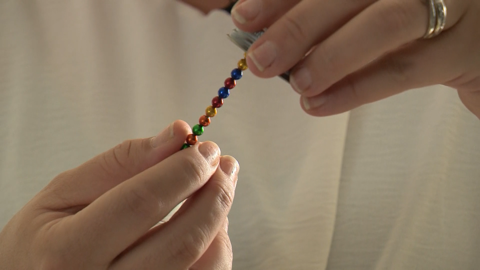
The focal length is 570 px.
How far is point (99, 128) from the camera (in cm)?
32.7
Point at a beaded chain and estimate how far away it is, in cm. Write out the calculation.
Location: (216, 103)
Endpoints: (184, 148), (246, 60)
Span in the image = √((246 - 184)² + (148 - 60)²) = 108 px
Actual span ≈ 4.6 cm
Distance = focal length × actual span / span in the image = 570 × 4.6 / 108 = 24.3 cm
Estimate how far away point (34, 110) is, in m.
0.322
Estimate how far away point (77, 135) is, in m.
0.327
